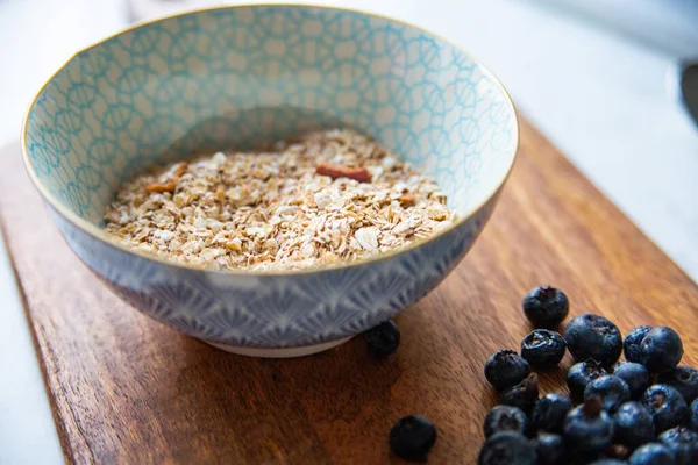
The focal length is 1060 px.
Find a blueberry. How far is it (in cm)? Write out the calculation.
Position in the image: (589, 427)
Opposite edges: (586, 451), (591, 398)
Size in pixels = sqrt((591 - 586)^2 + (451 - 398)^2) = 53 px
Actual size ≈ 1.4 cm
Distance from the camera = focal length * actual size / size in pixels = 1060 * 1.4 / 53 = 28.0 cm
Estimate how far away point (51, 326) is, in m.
0.33
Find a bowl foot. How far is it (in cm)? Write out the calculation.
Position in the image: (279, 351)
Opposite edges: (206, 343), (351, 336)
Size in pixels = sqrt((351 - 206)^2 + (343 - 336)^2) = 145 px
Actual size ≈ 4.3 cm
Distance from the camera = focal length * actual size / size in pixels = 1060 * 4.3 / 145 = 31.4 cm
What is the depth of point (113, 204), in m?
0.35
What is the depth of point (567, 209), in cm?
39.0
